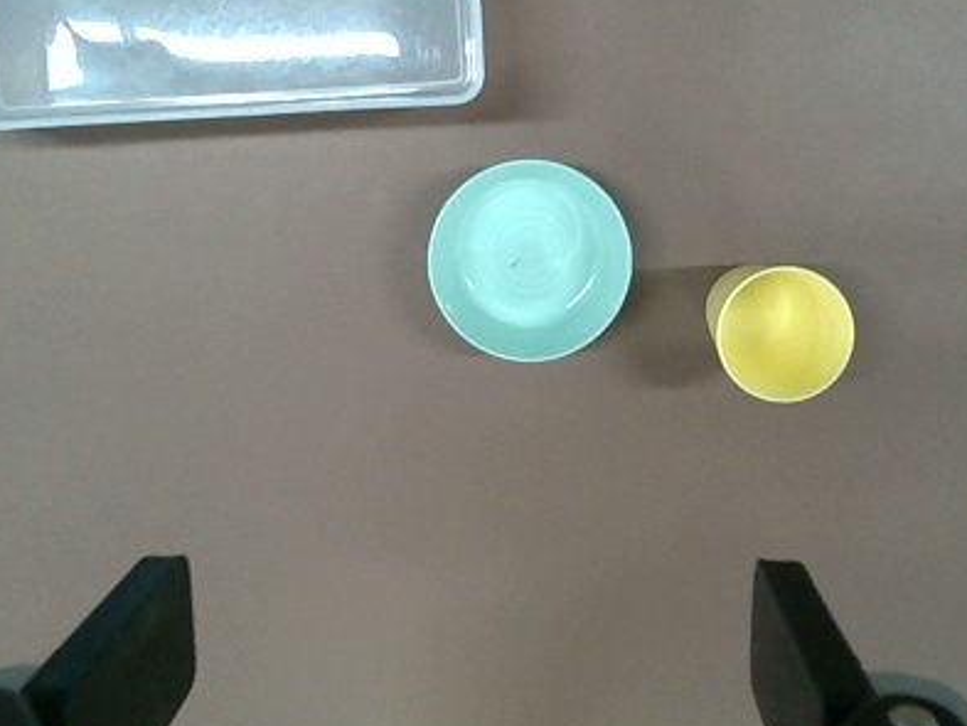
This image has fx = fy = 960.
Operator: If the robot grabbed at the view's centre and missed the yellow cup, on which side of the yellow cup did that attempt land, right or left?
Robot: Left.
Operator: Should the gripper head right in the camera's view if it wants to get sideways closer to the yellow cup?
Robot: Yes.
